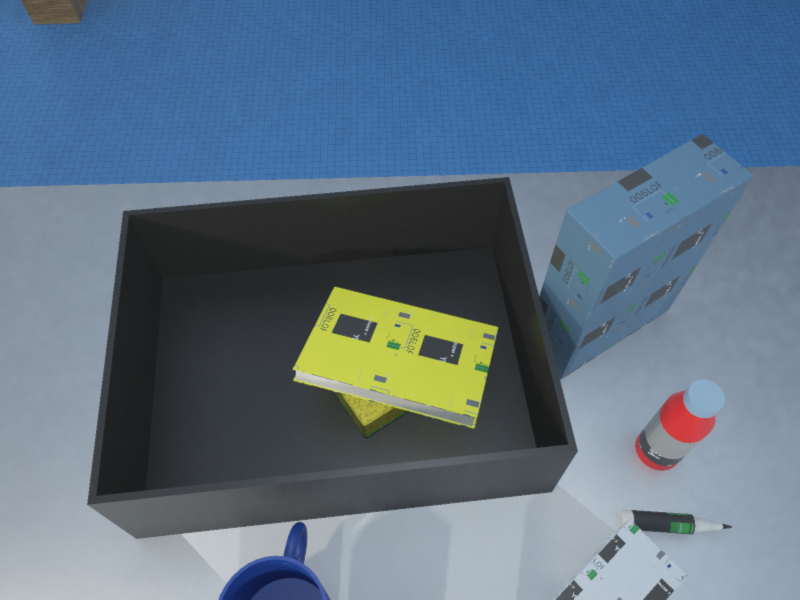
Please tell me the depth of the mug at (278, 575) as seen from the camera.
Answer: 24.5 inches.
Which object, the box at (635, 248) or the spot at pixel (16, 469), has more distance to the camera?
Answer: The spot at pixel (16, 469).
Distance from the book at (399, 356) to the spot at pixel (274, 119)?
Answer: 52.6 inches.
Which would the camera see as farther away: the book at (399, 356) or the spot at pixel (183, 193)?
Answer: The spot at pixel (183, 193).
